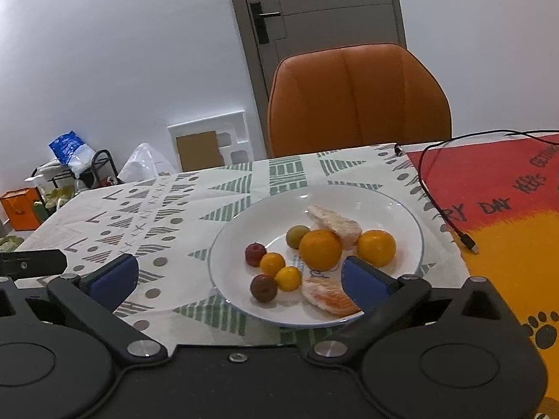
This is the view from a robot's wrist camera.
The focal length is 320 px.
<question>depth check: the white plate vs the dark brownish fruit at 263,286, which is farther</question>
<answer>the white plate</answer>
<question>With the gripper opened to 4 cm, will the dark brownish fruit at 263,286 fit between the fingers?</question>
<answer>yes</answer>
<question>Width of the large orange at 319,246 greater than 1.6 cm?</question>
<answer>yes</answer>
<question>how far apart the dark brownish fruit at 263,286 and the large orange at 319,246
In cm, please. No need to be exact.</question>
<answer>around 6 cm</answer>
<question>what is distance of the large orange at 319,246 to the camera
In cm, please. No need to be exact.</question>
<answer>around 29 cm</answer>
